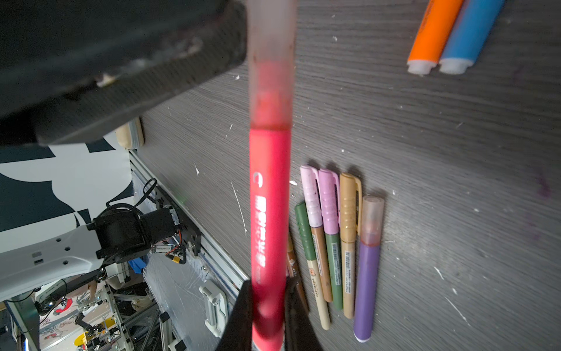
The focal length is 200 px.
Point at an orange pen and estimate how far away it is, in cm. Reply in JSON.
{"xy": [441, 13], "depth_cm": 10.6}
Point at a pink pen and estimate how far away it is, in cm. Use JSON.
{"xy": [328, 176], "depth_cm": 17.4}
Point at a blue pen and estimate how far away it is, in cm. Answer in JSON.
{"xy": [478, 15], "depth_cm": 9.8}
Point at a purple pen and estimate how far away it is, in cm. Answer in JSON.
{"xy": [372, 204], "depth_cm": 15.2}
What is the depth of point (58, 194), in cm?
53.2
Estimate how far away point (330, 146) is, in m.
0.178
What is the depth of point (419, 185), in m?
0.140
